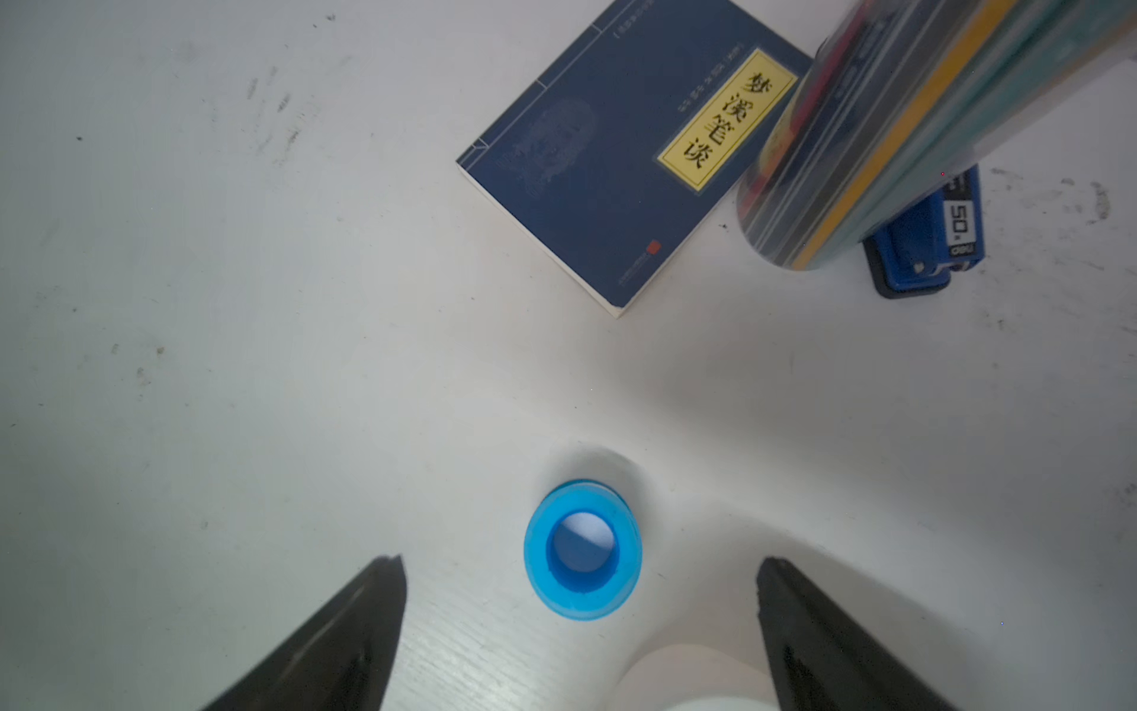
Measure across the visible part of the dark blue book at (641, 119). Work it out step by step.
Physical size ≈ 12.9 cm
Edge pixels: (567, 48), (722, 196)
Apparent size = √((722 - 567)² + (196 - 48)²) = 214 px
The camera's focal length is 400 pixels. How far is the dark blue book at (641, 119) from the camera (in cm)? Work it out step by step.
Distance from the camera = focal length × physical size / apparent size = 400 × 12.9 / 214 = 24.1 cm
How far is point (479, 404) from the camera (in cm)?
21.8
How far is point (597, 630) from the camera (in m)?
0.196
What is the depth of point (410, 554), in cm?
20.6
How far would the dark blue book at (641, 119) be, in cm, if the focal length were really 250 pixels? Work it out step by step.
Distance from the camera = focal length × physical size / apparent size = 250 × 12.9 / 214 = 15.1 cm
